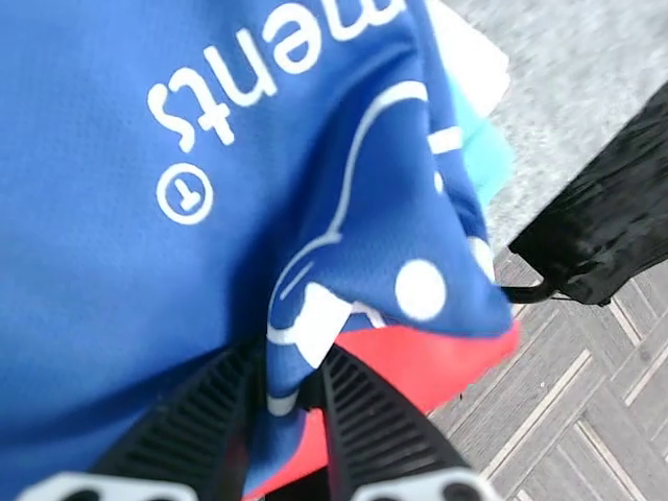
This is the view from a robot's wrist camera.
**Distance of pixel (360, 413) from the lens?
a: 15.5cm
b: 9.4cm
c: 5.7cm
d: 25.7cm**
b

**Distance of pixel (611, 323) from the lens?
a: 244.8cm
b: 129.1cm
c: 68.1cm**
b

**Distance of pixel (341, 414) from the lens?
a: 9.4cm
b: 18.4cm**
a

**Distance of pixel (590, 478) from the lens?
a: 499.8cm
b: 130.2cm
c: 255.1cm**
b

**Distance of pixel (128, 330) from the lens?
a: 7.7cm
b: 13.0cm
c: 22.0cm**
b

**Distance of pixel (333, 56) from the lens?
a: 13.2cm
b: 8.1cm**
a

**Tell me how far into the scene pixel (125, 282) sits, measured from the camera.
a: 12.9cm
b: 6.3cm**
a

